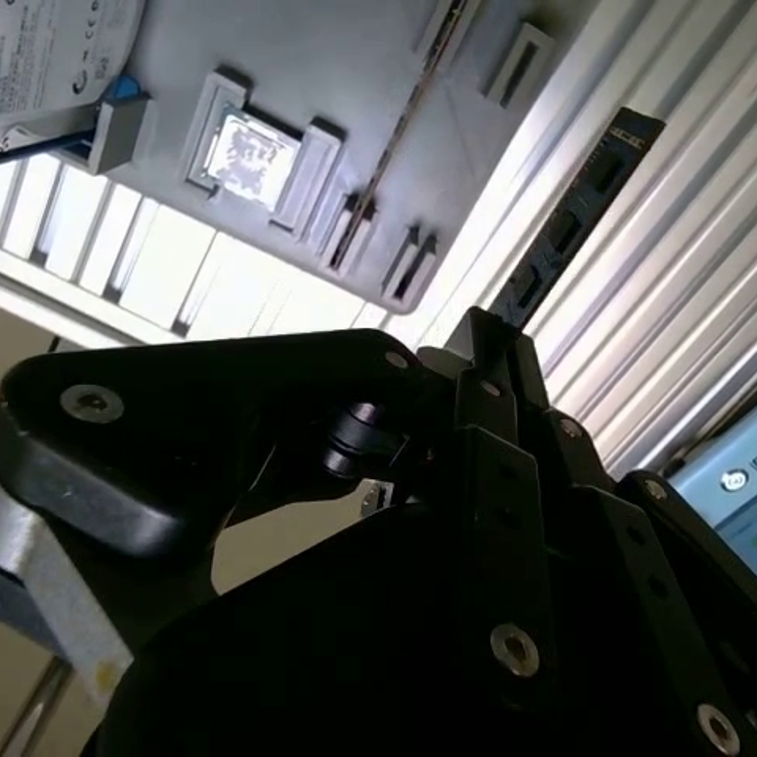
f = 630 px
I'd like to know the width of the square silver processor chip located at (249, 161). 3.7 cm.
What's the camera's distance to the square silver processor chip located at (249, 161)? 29.4 cm.
